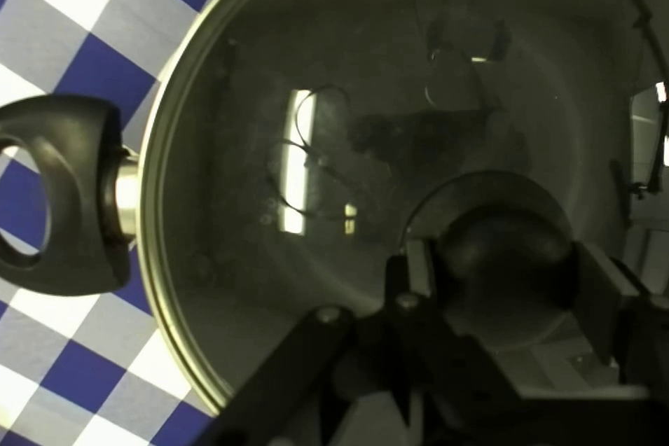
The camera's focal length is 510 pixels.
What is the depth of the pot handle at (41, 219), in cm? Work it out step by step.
Physical size ≈ 8.1 cm
Edges: (39, 97), (43, 293)
Apparent size = √((43 − 39)² + (293 − 97)²) = 196 px
Distance from the camera = focal length × physical size ÷ apparent size = 510 × 8.1 ÷ 196 = 21.1 cm
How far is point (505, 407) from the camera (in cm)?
8.5
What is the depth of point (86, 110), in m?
0.20
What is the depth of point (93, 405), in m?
0.34
